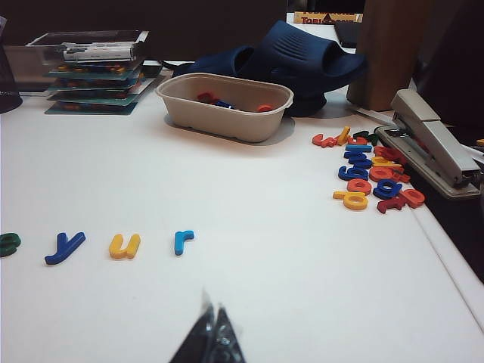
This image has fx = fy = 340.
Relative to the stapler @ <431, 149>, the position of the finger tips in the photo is lower.
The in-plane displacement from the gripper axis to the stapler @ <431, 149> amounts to 20.7 cm to the right and 8.8 cm down.
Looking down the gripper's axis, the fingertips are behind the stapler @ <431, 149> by 28.5 cm.
